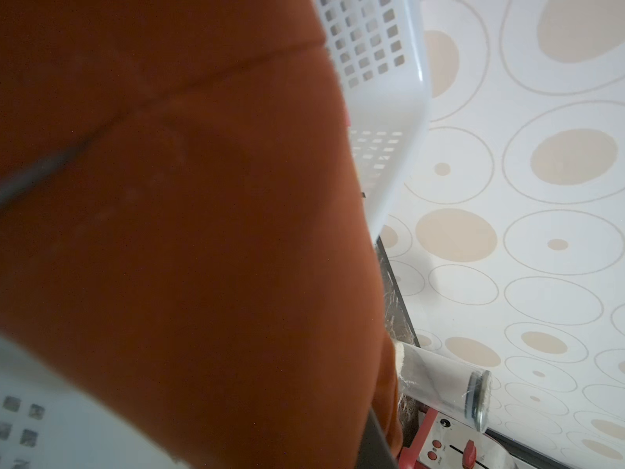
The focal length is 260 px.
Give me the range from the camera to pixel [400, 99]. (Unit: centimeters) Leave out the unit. 23.4
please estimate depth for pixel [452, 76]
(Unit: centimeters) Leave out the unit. 24.8
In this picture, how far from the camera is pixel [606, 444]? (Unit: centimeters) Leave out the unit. 57.1
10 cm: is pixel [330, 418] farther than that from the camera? no
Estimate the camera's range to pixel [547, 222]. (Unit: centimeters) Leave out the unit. 30.2
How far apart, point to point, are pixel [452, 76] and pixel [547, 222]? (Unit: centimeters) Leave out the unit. 19.4
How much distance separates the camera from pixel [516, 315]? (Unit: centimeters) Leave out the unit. 43.6
